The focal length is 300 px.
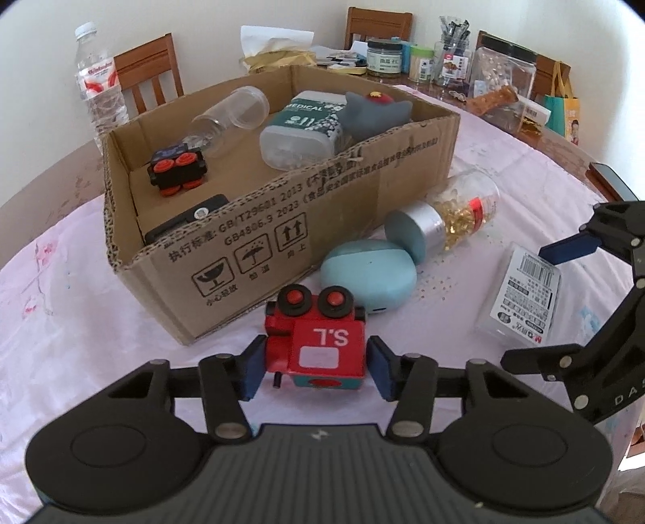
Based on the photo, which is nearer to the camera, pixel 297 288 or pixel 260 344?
pixel 260 344

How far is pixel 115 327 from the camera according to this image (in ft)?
0.559

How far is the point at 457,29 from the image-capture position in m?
0.383

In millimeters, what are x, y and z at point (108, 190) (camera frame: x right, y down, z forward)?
(-138, -52, 157)

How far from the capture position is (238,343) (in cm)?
16.7

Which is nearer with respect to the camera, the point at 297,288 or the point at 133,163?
the point at 297,288

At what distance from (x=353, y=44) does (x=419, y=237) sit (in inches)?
58.49

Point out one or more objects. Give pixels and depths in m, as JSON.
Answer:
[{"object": "cardboard box", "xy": [250, 250], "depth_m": 0.149}]

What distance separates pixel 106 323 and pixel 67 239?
0.145m

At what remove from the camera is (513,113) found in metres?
0.336

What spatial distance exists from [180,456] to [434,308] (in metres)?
0.166

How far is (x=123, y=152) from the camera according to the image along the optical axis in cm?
26.2

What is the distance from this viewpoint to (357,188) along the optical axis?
0.559ft

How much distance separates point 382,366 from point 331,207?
0.093m

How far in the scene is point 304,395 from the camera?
148 millimetres

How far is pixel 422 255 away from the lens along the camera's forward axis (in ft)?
0.585

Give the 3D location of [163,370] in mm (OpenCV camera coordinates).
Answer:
(-50, 32, 84)

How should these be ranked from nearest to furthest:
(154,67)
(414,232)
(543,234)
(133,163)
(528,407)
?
1. (528,407)
2. (414,232)
3. (543,234)
4. (133,163)
5. (154,67)
